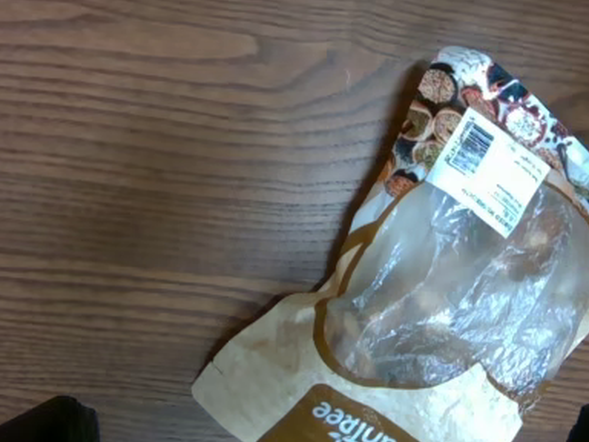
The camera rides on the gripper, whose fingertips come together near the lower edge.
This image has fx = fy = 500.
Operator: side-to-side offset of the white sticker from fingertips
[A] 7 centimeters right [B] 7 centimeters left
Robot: A
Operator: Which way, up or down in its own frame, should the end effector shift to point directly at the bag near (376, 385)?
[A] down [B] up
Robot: A
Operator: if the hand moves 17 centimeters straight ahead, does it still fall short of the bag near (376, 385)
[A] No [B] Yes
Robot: A
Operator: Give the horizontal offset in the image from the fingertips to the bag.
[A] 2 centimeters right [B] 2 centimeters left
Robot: A
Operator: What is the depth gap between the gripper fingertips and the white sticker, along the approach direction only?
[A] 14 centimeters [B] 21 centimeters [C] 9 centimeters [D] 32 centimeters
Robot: A
